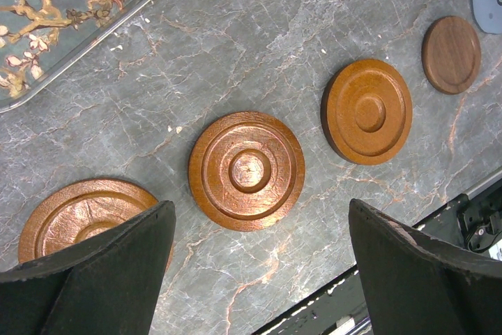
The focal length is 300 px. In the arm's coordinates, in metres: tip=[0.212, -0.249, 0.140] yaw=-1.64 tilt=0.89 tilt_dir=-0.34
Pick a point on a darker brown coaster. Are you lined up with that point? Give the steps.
Darker brown coaster: pixel (245, 158)
Going straight down, the gripper lands at: (216, 185)
Error right in the image ≈ 0.027 m
Error up in the image ≈ 0.023 m
Image right, in the arm's axes = (cos(yaw), sin(yaw)) = (cos(-1.64), sin(-1.64)) = (-0.069, -0.998)
Image up, in the arm's axes = (-sin(yaw), cos(yaw)) = (0.998, -0.069)
Move = error right × image right + error up × image up = 0.027 × (-0.069, -0.998) + 0.023 × (0.998, -0.069) = (0.021, -0.029) m
Goal = tip + move = (0.212, -0.249) + (0.021, -0.029) = (0.233, -0.278) m
Length of the move = √(0.021² + (-0.029)²) = 0.036 m
Lined up (within 0.02 m)? 0.036 ≥ 0.02, so no
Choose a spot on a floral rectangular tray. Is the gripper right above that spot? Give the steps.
Floral rectangular tray: pixel (28, 36)
Going straight down, the gripper lands at: (216, 185)
Error right in the image ≈ -0.136 m
Error up in the image ≈ 0.112 m
Image right, in the arm's axes = (cos(yaw), sin(yaw)) = (cos(-1.64), sin(-1.64)) = (-0.069, -0.998)
Image up, in the arm's axes = (-sin(yaw), cos(yaw)) = (0.998, -0.069)
Move = error right × image right + error up × image up = -0.136 × (-0.069, -0.998) + 0.112 × (0.998, -0.069) = (0.121, 0.128) m
Goal = tip + move = (0.212, -0.249) + (0.121, 0.128) = (0.333, -0.121) m
Length of the move = √(0.121² + 0.128²) = 0.176 m
Lined up (within 0.02 m)? 0.176 ≥ 0.02, so no
